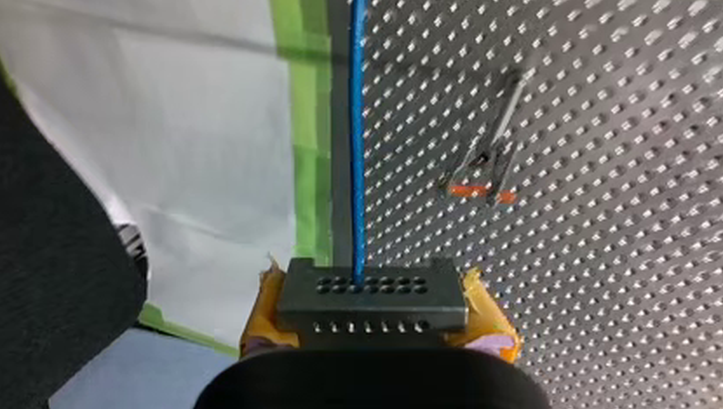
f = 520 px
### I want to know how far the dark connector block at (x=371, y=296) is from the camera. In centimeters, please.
12.5 cm

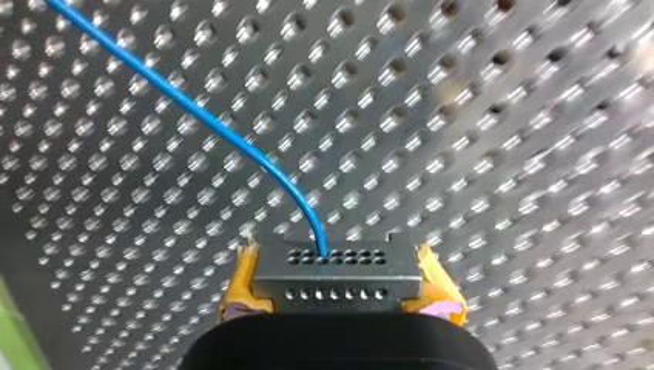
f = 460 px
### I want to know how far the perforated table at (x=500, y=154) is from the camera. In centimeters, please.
19.9 cm

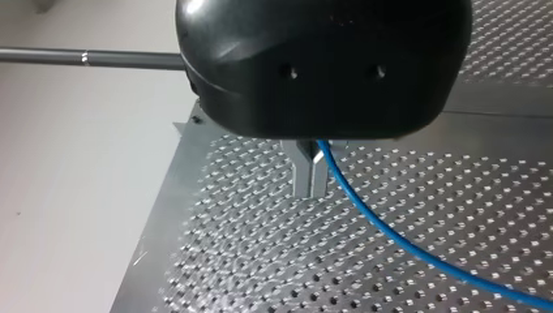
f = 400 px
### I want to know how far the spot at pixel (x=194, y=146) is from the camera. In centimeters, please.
53.1 cm

